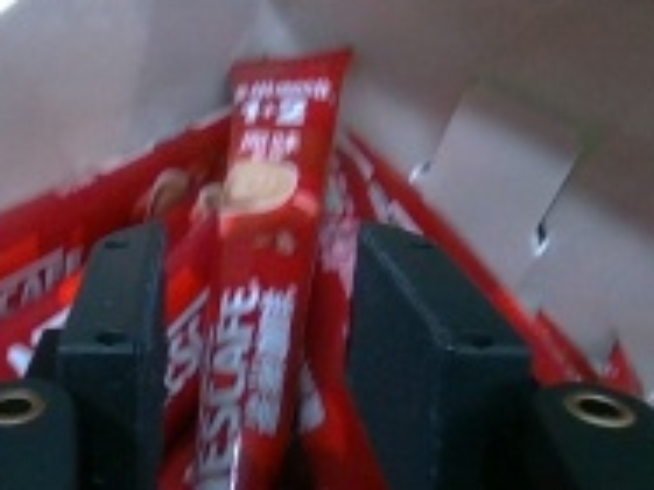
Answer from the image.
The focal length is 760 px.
Q1. How far away from the viewer does the spot at pixel (267, 362) sit? (Unit: centimetres) Leave out the unit.
A1. 10.9

Q2. depth check: the spot at pixel (313, 453) beyond the spot at pixel (40, 477)?
A2. Yes

Q3. Compare the depth of the spot at pixel (271, 124) and the spot at pixel (29, 295); which is closer to the camera?
A3. spot at pixel (29, 295)

Q4. So how far away from us is the spot at pixel (75, 243) in this picture? (Unit: centimetres) Leave out the unit.
A4. 13.5

Q5. Estimate the distance from the camera to the spot at pixel (382, 285). (Unit: centimetres) Leave out the unit.
A5. 9.1

